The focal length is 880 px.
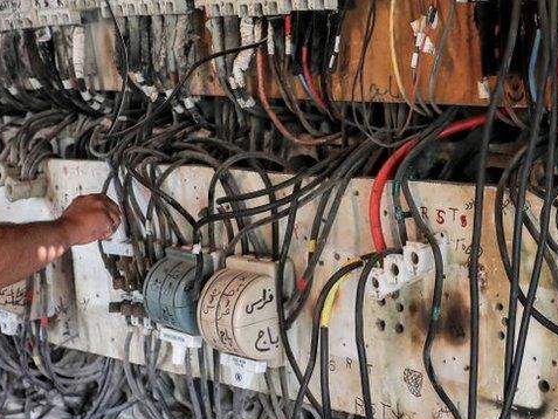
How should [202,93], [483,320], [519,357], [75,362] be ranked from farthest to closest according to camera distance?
[75,362]
[202,93]
[483,320]
[519,357]

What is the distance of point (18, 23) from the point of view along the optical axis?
5.49 ft

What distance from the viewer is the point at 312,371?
1339mm

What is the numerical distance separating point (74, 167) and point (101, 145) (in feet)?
0.24

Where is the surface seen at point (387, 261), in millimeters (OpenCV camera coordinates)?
(145, 70, 1164)

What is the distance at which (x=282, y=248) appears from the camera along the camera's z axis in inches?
52.2

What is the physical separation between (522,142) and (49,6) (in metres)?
0.91

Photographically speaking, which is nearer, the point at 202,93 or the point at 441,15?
the point at 441,15

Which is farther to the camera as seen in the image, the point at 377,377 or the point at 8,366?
the point at 8,366

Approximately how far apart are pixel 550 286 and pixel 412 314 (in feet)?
0.74

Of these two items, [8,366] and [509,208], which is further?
[8,366]

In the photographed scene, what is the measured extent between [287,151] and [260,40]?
0.69 feet

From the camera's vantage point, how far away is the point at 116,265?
5.21 feet

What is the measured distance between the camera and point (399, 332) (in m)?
1.27

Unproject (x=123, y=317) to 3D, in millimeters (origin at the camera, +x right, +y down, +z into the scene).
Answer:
(-282, 198, 1652)

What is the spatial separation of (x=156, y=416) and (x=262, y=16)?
83cm

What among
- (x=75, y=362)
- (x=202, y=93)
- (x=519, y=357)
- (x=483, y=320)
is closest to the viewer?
(x=519, y=357)

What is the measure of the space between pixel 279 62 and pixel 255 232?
29 centimetres

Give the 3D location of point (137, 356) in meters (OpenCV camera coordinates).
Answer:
(-0.26, 0.27, 1.67)

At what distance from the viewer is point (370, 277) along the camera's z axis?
1.22 meters

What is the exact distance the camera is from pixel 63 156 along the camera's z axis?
1.80 meters

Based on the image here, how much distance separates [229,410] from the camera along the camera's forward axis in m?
1.65

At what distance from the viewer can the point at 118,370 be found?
5.94 feet
